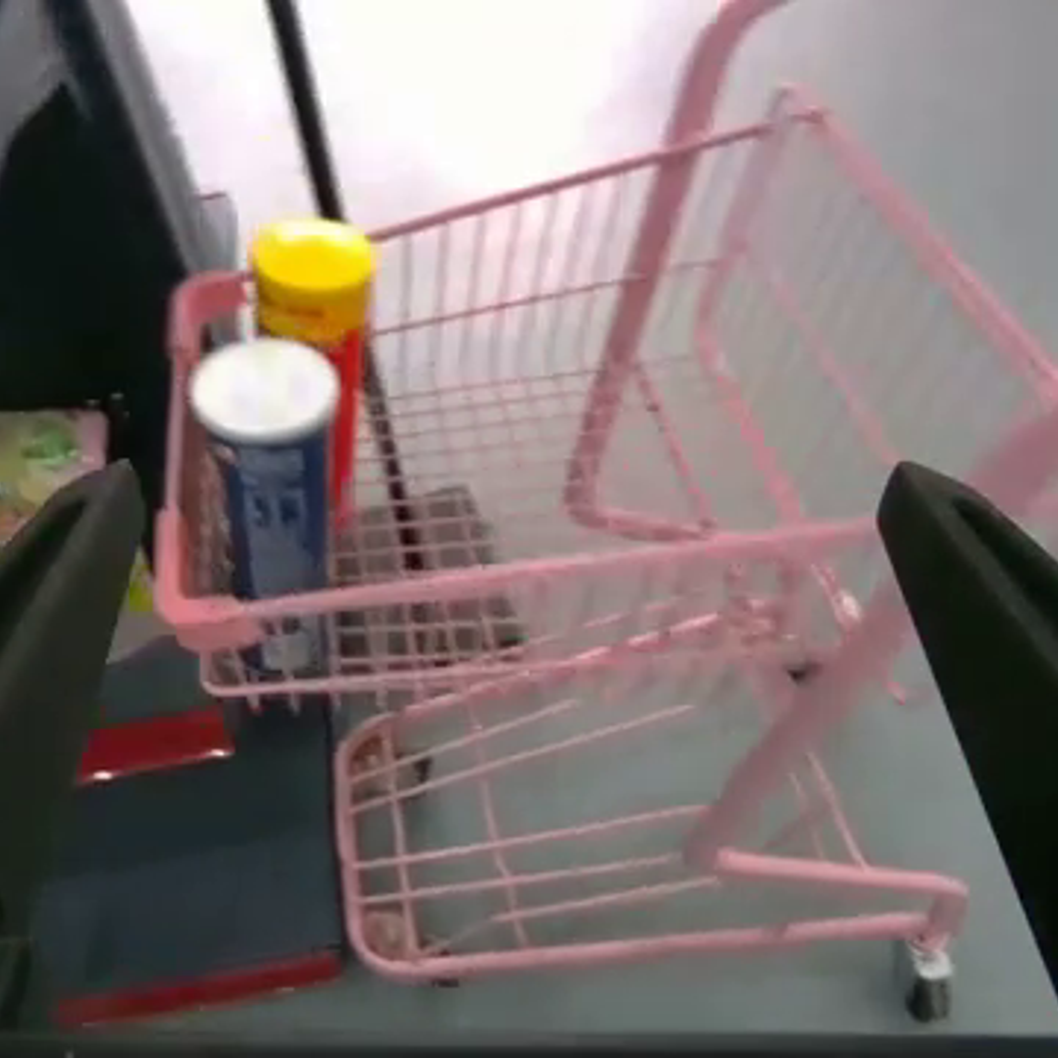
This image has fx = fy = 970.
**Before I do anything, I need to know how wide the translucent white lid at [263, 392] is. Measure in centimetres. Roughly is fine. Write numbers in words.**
seven centimetres

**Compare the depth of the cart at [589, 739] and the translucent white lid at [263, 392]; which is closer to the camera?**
the translucent white lid

